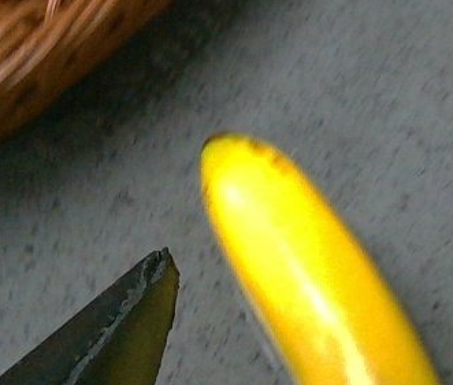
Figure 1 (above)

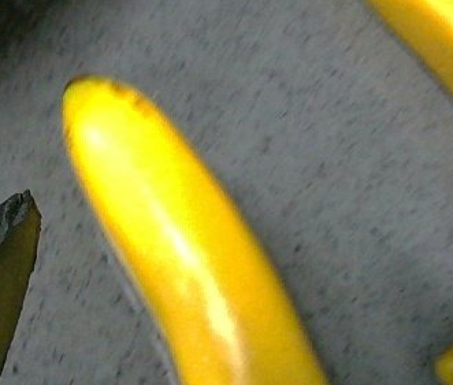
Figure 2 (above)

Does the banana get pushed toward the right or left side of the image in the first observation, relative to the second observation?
Right.
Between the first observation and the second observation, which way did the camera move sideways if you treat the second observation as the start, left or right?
Left.
